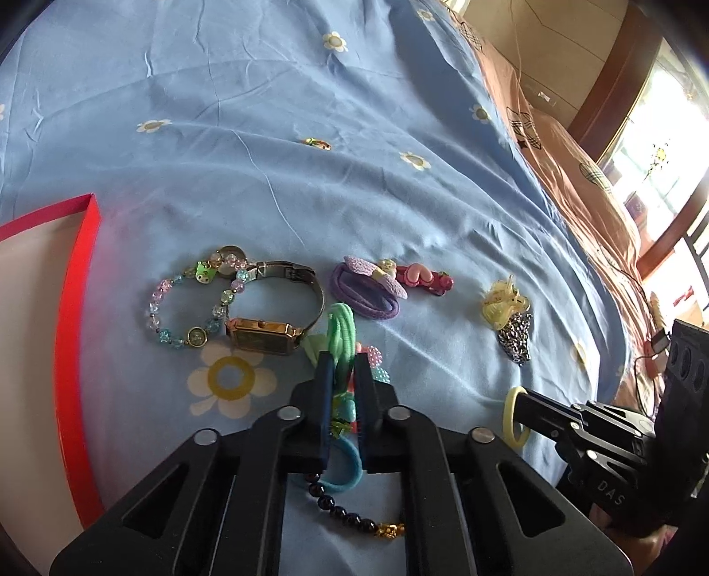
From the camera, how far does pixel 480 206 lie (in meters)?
0.289

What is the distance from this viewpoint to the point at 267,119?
10.97 inches

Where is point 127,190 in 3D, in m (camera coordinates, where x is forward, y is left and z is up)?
(0.166, 0.180, 0.085)

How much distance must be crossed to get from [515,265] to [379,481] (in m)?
0.246

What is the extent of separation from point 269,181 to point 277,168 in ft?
0.070

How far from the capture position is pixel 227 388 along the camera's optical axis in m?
0.125

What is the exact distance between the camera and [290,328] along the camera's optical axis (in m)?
0.134

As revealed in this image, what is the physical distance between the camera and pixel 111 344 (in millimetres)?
113

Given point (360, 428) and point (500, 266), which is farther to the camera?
point (500, 266)

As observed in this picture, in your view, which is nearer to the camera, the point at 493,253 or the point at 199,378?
the point at 199,378

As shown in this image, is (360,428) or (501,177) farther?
(501,177)

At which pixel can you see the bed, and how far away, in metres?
[309, 89], 0.330 metres

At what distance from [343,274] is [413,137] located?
362 mm

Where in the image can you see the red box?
(75, 310)

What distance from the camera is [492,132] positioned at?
0.421m

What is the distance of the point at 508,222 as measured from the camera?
0.290 m

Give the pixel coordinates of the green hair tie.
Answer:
(340, 330)

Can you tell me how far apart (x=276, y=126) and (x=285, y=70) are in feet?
0.481

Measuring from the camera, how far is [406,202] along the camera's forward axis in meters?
0.243

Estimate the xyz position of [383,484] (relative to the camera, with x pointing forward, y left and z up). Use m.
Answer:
(0.110, -0.021, -0.096)
